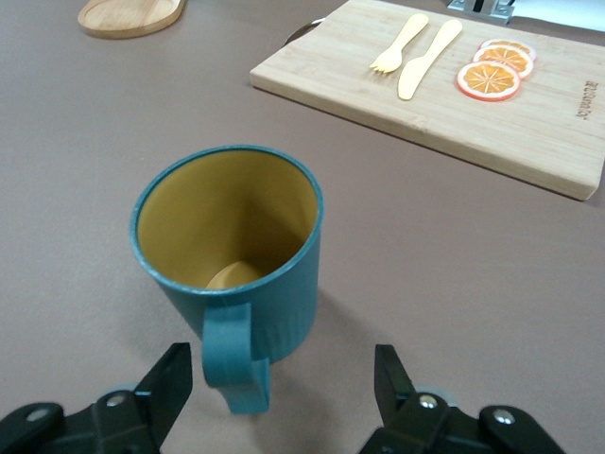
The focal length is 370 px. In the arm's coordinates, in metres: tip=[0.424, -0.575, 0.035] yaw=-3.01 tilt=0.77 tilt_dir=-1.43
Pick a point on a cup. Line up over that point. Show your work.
Cup: at (225, 226)
Where the gripper would land: (288, 397)
Gap right in the picture ≈ -0.038 m
Gap up in the picture ≈ 0.090 m
Picture right, in the arm's axes = (cos(yaw), sin(yaw)) = (cos(-3.01), sin(-3.01)) = (-0.991, -0.131)
Picture up, in the arm's axes = (-sin(yaw), cos(yaw)) = (0.131, -0.991)
Move = gap right × picture right + gap up × picture up = -0.038 × (-0.991, -0.131) + 0.090 × (0.131, -0.991) = (0.049, -0.084) m
Target = tip + move = (0.424, -0.575) + (0.049, -0.084) = (0.473, -0.659) m
Length of the move = √(0.049² + (-0.084)²) = 0.097 m
Lined up before the move (within 0.02 m)? 0.097 ≥ 0.02, so no
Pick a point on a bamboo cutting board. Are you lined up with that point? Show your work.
Bamboo cutting board: at (541, 137)
Where the gripper would land: (288, 397)
Gap right in the picture ≈ 0.213 m
Gap up in the picture ≈ 0.196 m
Picture right, in the arm's axes = (cos(yaw), sin(yaw)) = (cos(-3.01), sin(-3.01)) = (-0.991, -0.131)
Picture up, in the arm's axes = (-sin(yaw), cos(yaw)) = (0.131, -0.991)
Move = gap right × picture right + gap up × picture up = 0.213 × (-0.991, -0.131) + 0.196 × (0.131, -0.991) = (-0.185, -0.222) m
Target = tip + move = (0.424, -0.575) + (-0.185, -0.222) = (0.239, -0.797) m
Length of the move = √((-0.185)² + (-0.222)²) = 0.289 m
Lined up (within 0.02 m)? 0.289 ≥ 0.02, so no
